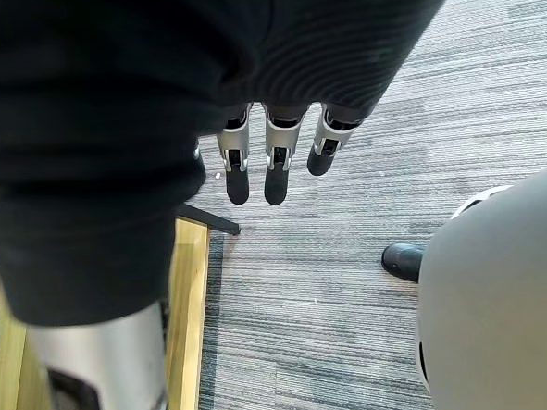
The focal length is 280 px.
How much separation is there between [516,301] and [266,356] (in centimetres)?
53.4

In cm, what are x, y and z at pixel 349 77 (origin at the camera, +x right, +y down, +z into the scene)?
(1.8, -3.1, 6.9)

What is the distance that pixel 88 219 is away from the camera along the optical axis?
0.04m

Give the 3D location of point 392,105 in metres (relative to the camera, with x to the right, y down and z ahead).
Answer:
(0.235, -0.196, 0.572)

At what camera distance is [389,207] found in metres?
0.54

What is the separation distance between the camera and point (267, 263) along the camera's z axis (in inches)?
23.40

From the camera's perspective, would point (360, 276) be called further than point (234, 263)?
No

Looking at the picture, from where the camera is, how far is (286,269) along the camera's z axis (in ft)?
1.90

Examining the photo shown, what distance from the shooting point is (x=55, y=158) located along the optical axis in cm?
3.7

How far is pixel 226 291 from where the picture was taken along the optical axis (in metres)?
0.61

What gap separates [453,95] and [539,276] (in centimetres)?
54.1

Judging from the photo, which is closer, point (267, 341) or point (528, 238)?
point (528, 238)

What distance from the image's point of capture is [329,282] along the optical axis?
0.55 metres

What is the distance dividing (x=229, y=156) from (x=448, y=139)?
1.723 feet

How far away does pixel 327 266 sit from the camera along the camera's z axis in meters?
0.56

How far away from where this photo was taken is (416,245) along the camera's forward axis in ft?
1.68

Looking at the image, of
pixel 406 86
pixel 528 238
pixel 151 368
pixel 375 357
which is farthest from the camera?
pixel 406 86

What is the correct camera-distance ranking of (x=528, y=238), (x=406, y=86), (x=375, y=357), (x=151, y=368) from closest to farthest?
1. (x=151, y=368)
2. (x=528, y=238)
3. (x=375, y=357)
4. (x=406, y=86)

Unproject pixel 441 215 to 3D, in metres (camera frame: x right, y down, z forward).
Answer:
(0.297, 0.019, 0.510)

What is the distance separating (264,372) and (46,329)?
23.56 inches

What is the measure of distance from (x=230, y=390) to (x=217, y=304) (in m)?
0.17

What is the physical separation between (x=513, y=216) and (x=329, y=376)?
0.50 meters

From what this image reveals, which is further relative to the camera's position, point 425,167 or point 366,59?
point 425,167
